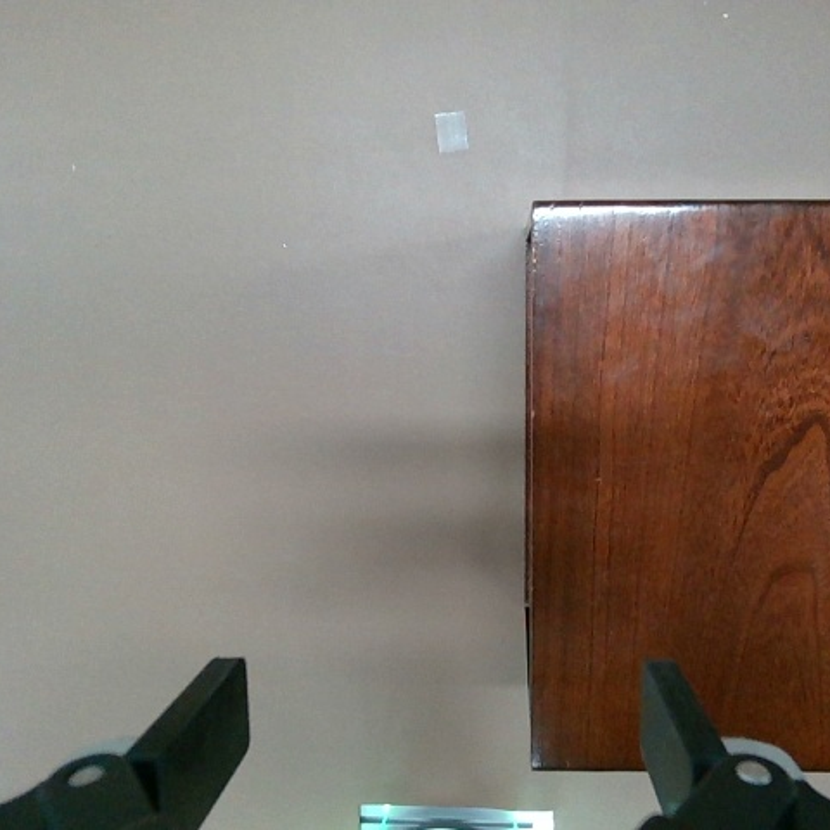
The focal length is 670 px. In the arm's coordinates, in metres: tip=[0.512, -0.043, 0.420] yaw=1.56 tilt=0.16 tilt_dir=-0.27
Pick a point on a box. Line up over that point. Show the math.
Box: at (759, 467)
Where the gripper would land: (494, 377)
Gap right in the image ≈ 0.154 m
Gap up in the image ≈ -0.017 m
Image right, in the arm's axes = (cos(yaw), sin(yaw)) = (cos(1.56), sin(1.56)) = (0.011, 1.000)
Image up, in the arm's axes = (-sin(yaw), cos(yaw)) = (-1.000, 0.011)
Move = gap right * image right + gap up * image up = 0.154 * (0.011, 1.000) + (-0.017) * (-1.000, 0.011) = (0.019, 0.154) m
Goal = tip + move = (0.512, -0.043) + (0.019, 0.154) = (0.531, 0.111) m
Distance to move = sqrt(0.019^2 + 0.154^2) = 0.155 m
Lined up to begin with (within 0.02 m)? 0.155 >= 0.02, so no
